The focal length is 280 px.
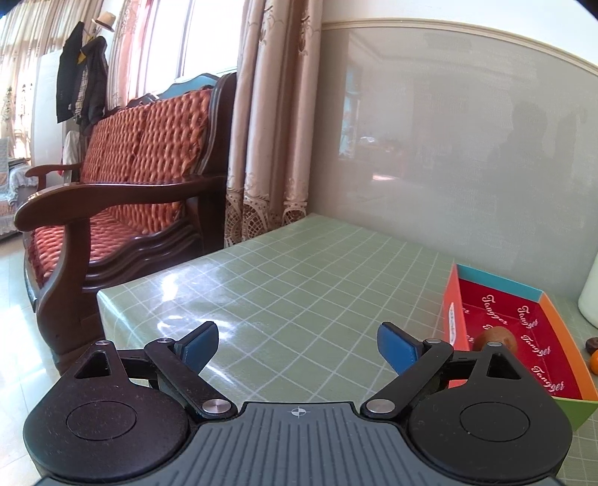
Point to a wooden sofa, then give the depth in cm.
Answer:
(131, 194), 51.5 cm

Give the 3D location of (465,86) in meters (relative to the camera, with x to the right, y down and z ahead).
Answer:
(0.357, -0.370, 0.439)

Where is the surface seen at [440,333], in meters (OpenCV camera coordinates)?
(0.168, 0.090, 0.296)

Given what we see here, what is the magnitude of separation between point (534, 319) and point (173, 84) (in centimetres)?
128.6

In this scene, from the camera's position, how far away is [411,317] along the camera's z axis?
323mm

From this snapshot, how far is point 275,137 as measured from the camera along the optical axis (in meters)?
0.630

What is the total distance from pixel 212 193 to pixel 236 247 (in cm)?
33.8

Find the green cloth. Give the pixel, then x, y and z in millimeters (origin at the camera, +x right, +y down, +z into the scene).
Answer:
[299,273], at (0, 22, 397)

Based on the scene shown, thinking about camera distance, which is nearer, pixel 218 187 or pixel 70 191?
pixel 70 191

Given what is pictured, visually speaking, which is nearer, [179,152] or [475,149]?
[475,149]

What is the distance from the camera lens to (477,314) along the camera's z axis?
332mm

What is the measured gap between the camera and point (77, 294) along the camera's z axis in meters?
0.472

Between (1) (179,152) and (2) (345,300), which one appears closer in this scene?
(2) (345,300)

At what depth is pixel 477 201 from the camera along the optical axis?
0.505 meters

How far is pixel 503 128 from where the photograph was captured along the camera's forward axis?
0.422 m

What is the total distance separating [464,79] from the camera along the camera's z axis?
435mm

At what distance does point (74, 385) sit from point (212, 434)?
0.046 m

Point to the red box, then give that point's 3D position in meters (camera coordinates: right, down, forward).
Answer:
(523, 337), at (0.312, 0.110, 0.284)

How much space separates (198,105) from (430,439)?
89.9 centimetres

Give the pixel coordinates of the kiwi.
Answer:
[495,337]

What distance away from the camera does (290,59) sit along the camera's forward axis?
55.7cm
